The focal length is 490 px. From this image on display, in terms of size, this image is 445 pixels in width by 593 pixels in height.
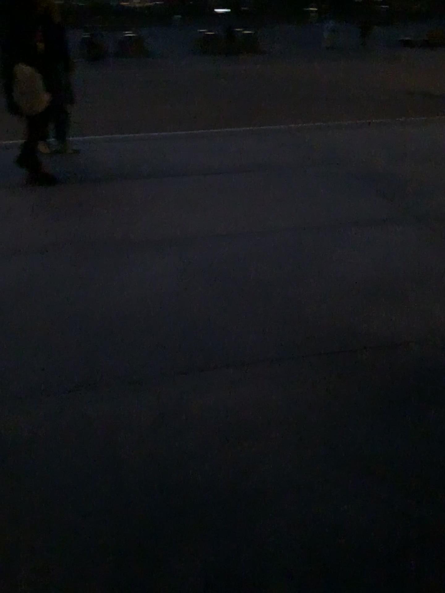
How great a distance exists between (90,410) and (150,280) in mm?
1046

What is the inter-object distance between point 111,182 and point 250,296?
2284 millimetres

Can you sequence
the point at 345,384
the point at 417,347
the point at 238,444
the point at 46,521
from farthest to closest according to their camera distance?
1. the point at 417,347
2. the point at 345,384
3. the point at 238,444
4. the point at 46,521

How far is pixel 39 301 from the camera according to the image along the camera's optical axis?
104 inches

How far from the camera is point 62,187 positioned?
4328 mm

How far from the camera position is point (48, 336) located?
2.36 m

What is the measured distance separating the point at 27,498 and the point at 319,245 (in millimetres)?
2279

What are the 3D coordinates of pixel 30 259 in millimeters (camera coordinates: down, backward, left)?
(-192, -3090, 1199)

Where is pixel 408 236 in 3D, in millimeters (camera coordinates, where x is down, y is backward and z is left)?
(-365, -3342, -1263)

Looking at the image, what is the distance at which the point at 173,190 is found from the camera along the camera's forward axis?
4199 mm

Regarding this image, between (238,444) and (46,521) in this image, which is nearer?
(46,521)

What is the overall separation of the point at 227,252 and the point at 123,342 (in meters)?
1.09

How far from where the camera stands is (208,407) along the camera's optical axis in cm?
194

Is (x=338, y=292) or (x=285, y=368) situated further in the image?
(x=338, y=292)

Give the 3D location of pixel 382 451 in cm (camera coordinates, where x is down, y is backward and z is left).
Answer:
(57, -174, -57)

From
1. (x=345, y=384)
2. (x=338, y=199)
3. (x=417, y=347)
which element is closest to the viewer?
(x=345, y=384)

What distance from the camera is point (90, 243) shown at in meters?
3.28

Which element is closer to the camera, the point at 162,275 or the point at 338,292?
the point at 338,292

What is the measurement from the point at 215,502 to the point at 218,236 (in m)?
2.08

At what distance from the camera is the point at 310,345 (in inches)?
90.2

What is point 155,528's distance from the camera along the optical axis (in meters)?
1.49

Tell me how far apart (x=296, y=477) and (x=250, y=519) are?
0.73ft

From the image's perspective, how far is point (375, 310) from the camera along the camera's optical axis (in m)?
2.54
